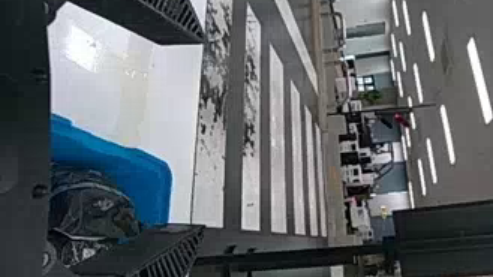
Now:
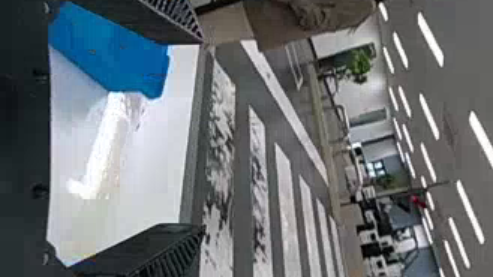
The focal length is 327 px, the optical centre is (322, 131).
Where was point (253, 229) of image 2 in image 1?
[245, 126]
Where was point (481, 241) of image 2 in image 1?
[452, 163]
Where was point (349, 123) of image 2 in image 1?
[346, 33]
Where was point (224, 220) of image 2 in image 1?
[218, 114]
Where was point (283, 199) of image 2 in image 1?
[274, 101]
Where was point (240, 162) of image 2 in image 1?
[235, 59]
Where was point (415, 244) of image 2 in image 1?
[391, 158]
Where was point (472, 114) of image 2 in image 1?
[471, 41]
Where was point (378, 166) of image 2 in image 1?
[368, 81]
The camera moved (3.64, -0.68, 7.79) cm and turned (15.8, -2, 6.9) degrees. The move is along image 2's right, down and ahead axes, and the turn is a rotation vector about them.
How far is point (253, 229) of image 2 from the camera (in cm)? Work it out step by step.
Same point in image 1: (245, 126)
Lens distortion: small
Without the rotation = (245, 126) rotated by (-15.8, 2, -6.9) degrees = (260, 227)
Parallax in x = 260 - 253 = 7 px, too small to triangulate
Depth ≈ 275.3 cm
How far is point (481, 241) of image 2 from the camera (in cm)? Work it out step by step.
Same point in image 1: (452, 163)
Lens distortion: small
Without the rotation = (452, 163) rotated by (-15.8, 2, -6.9) degrees = (483, 242)
Parallax in x = 483 - 481 = 2 px, too small to triangulate
Depth ≈ 510.1 cm
